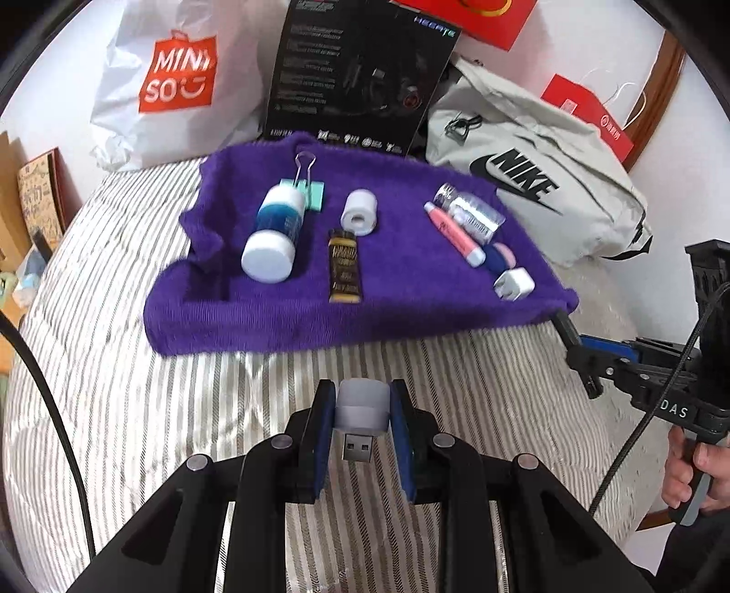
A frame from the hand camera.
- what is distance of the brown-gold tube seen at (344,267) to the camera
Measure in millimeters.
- The camera sees the brown-gold tube seen at (344,267) at a depth of 204mm.
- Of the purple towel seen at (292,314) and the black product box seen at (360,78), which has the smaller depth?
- Looking at the purple towel seen at (292,314) and the black product box seen at (360,78), the camera sits closer to the purple towel.
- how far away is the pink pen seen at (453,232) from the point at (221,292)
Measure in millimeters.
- Going straight from the point at (221,292) to the pink pen seen at (453,232) covers 221mm.
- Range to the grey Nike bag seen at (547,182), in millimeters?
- In this image, the depth of the grey Nike bag seen at (547,182) is roughly 278mm.
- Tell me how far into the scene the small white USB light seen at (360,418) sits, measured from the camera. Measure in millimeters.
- The scene depth at the small white USB light seen at (360,418) is 103mm.
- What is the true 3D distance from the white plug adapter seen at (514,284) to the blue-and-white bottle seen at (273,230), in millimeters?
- Between the white plug adapter seen at (514,284) and the blue-and-white bottle seen at (273,230), the distance is 211mm.
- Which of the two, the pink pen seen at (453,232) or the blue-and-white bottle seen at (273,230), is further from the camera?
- When the pink pen seen at (453,232) and the blue-and-white bottle seen at (273,230) are compared by camera distance, the farther is the pink pen.
